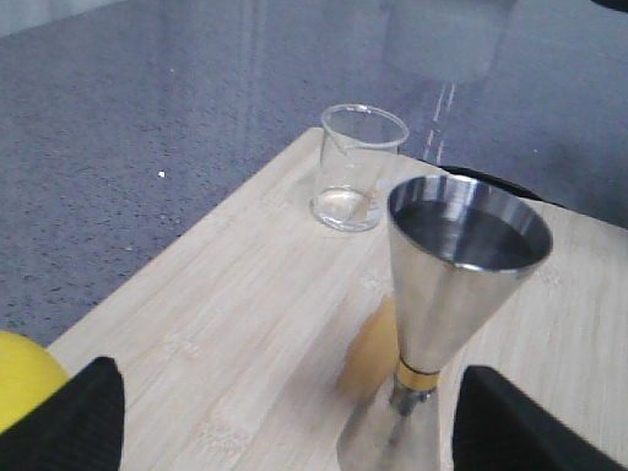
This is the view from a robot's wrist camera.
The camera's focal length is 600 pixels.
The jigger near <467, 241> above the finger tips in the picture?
yes
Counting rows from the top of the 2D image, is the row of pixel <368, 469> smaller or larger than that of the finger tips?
larger
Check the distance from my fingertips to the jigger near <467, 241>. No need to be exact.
10 centimeters
